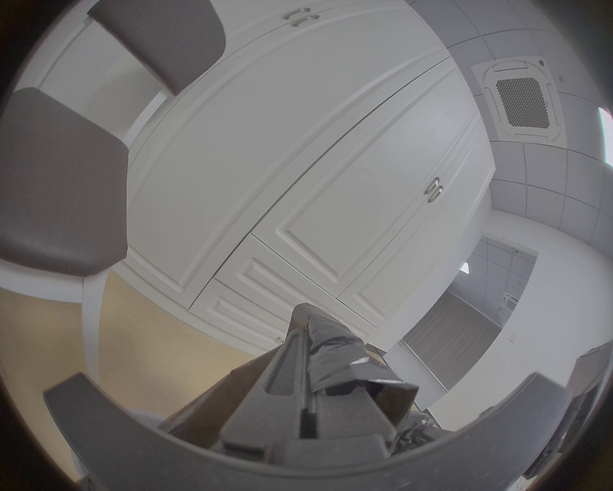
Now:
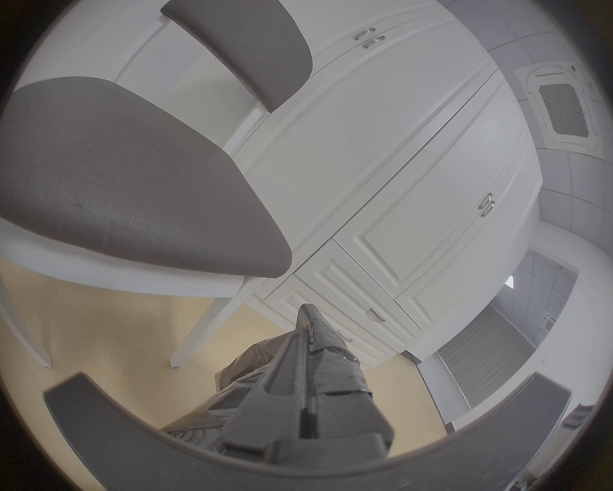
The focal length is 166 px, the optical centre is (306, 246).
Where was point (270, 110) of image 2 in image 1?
[176, 93]
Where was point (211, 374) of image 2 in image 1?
[133, 394]
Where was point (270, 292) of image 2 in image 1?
[193, 300]
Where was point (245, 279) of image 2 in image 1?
[83, 280]
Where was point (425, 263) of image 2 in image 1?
[367, 255]
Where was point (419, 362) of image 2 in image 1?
[383, 353]
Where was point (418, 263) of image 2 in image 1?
[358, 255]
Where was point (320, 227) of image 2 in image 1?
[235, 221]
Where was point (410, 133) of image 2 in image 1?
[339, 110]
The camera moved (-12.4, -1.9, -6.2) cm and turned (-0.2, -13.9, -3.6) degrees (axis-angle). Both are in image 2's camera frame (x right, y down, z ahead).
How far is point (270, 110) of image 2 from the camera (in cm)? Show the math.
Match in image 1: (176, 93)
Lens distortion: too large to triangulate
Depth by eye ≈ 34.7 cm
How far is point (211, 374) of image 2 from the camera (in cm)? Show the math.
Match in image 1: (133, 394)
Lens distortion: too large to triangulate
Depth by eye ≈ 34.5 cm
